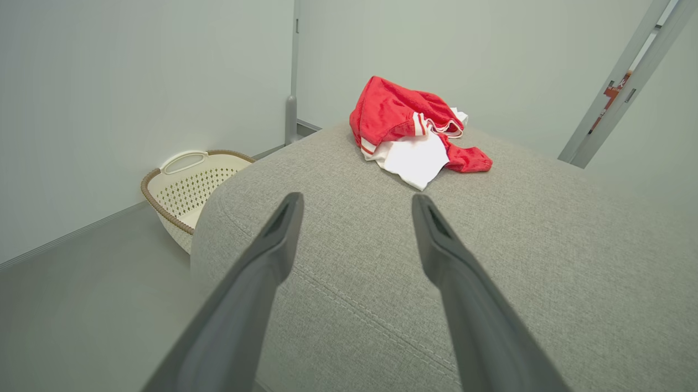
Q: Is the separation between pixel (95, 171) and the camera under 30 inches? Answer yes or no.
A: yes
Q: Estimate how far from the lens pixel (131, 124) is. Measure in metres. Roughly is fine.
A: 0.52 metres
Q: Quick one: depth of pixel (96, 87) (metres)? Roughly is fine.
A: 0.44 metres
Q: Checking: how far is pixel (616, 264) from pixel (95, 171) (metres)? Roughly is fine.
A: 0.81 metres
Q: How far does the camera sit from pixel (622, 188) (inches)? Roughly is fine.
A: 16 inches
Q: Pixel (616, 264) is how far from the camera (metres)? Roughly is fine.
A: 0.26 metres
